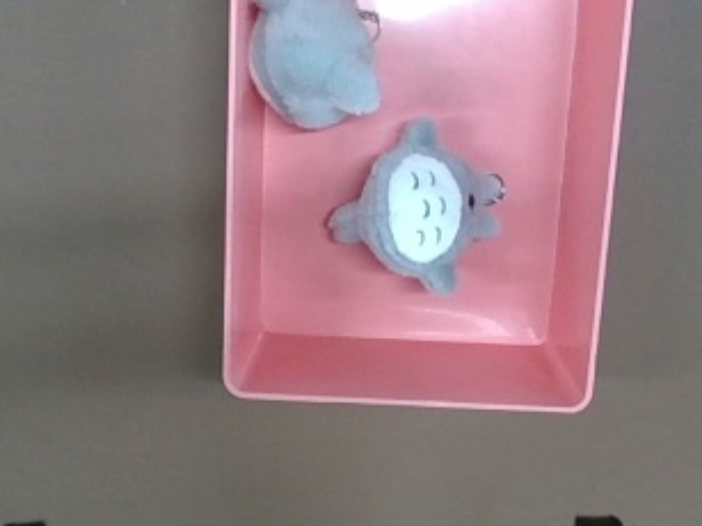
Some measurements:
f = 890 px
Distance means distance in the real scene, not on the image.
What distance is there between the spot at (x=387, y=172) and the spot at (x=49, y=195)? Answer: About 258 mm
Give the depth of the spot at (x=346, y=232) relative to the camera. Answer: About 642 mm
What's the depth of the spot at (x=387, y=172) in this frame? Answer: About 580 mm
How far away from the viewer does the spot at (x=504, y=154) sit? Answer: About 639 mm
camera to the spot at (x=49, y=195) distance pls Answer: About 655 mm
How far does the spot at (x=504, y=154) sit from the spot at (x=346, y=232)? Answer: About 128 mm
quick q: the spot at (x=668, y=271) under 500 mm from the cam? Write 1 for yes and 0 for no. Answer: 0
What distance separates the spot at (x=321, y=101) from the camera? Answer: About 561 mm
